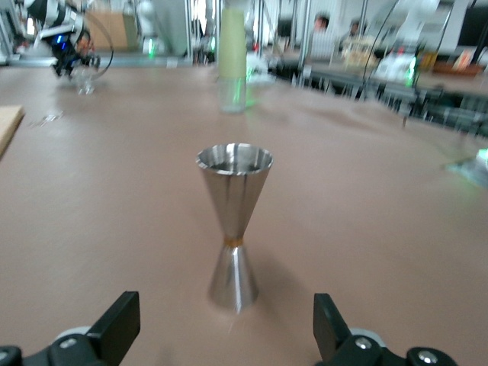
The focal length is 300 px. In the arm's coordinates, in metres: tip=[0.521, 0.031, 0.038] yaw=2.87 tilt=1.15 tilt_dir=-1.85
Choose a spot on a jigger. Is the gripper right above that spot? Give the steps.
Jigger: at (236, 163)
Where the gripper would land: (230, 352)
Gap right in the picture: about 0.003 m
Gap up in the picture: about 0.085 m
Picture right, in the arm's axes = (cos(yaw), sin(yaw)) = (cos(2.87), sin(2.87)) = (-0.963, 0.268)
Picture up, in the arm's axes = (-sin(yaw), cos(yaw)) = (-0.268, -0.963)
Move = gap right * picture right + gap up * picture up = 0.003 * (-0.963, 0.268) + 0.085 * (-0.268, -0.963) = (-0.026, -0.081) m
Goal = tip + move = (0.521, 0.031) + (-0.026, -0.081) = (0.495, -0.050) m
Length of the move = sqrt((-0.026)^2 + (-0.081)^2) = 0.085 m
Lined up (within 0.02 m)? 0.085 >= 0.02, so no
